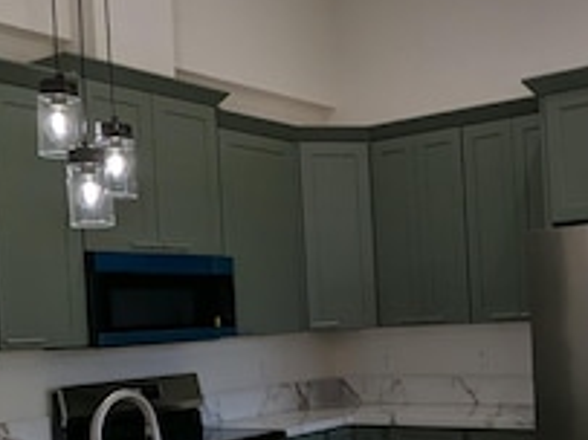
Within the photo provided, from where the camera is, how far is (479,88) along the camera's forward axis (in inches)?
194

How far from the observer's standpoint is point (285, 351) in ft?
16.8

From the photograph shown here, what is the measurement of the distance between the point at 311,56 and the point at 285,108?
36 cm

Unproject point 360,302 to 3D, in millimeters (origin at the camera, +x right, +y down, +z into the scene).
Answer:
(390, 468, 4927)

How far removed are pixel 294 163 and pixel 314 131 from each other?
0.73ft

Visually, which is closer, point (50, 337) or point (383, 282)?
point (50, 337)

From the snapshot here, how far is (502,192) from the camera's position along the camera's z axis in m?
4.46

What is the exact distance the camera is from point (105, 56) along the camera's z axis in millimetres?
4197

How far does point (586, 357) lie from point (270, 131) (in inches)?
84.3

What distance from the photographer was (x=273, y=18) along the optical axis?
519cm

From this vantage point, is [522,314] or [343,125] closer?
[522,314]

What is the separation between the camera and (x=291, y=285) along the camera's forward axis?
476cm

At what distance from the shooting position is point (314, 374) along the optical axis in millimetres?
5264

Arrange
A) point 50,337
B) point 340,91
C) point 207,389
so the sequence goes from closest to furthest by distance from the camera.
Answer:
point 50,337, point 207,389, point 340,91

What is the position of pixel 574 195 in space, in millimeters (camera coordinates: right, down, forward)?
(1293, -123, 3859)

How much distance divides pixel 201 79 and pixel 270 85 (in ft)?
1.46

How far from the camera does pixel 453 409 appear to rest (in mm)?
4695

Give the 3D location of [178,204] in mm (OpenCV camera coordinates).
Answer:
(-494, -60, 4262)

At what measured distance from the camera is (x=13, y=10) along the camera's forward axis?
4032mm

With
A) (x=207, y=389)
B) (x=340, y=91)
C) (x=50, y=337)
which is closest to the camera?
(x=50, y=337)

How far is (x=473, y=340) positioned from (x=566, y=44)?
1.71 m

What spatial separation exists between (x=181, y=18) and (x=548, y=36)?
1.91 meters
